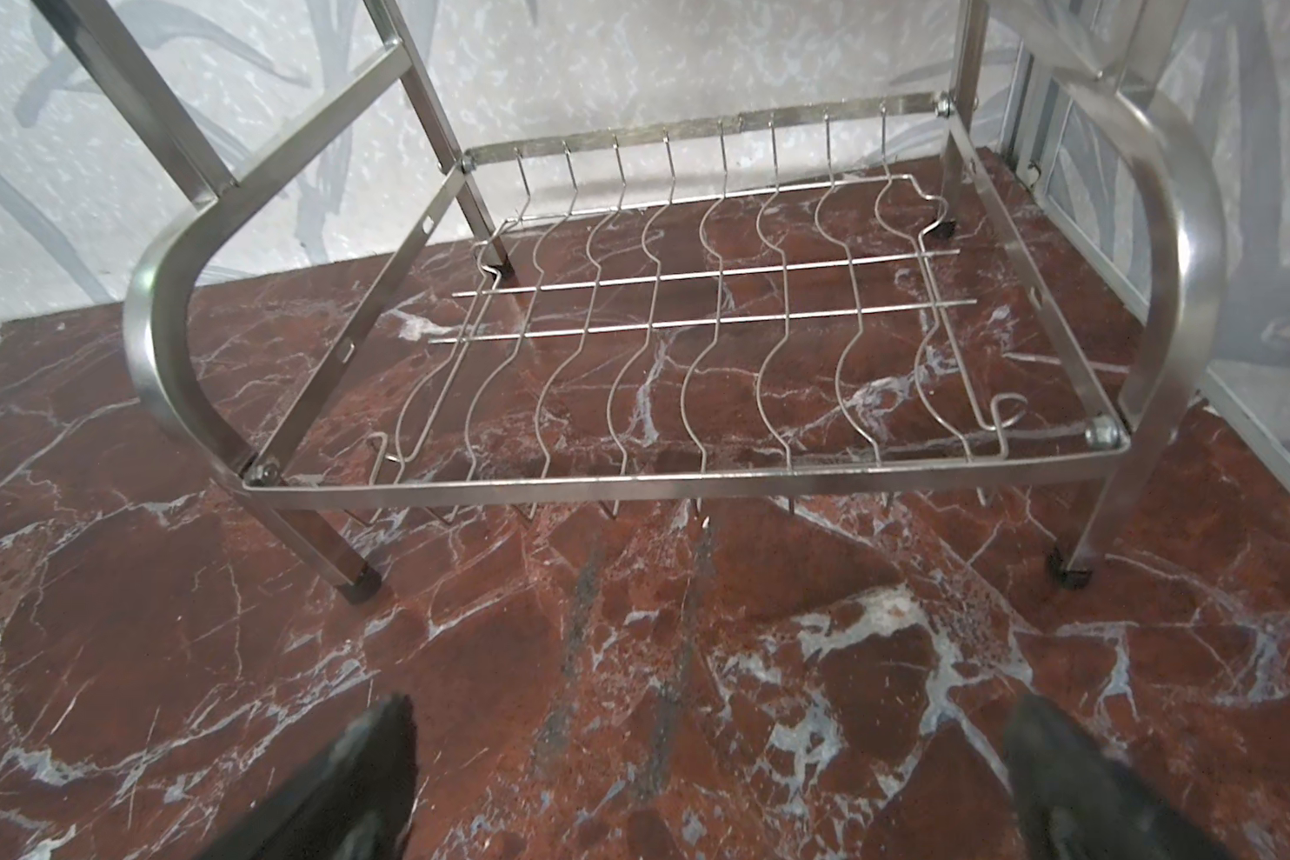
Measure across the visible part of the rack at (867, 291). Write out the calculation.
Physical size ≈ 32.7 cm
Edges: (166, 229), (1223, 229)
Apparent size = 1223 - 166 = 1057 px
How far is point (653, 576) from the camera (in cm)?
26.1
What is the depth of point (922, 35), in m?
0.438
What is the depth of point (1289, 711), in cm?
19.7
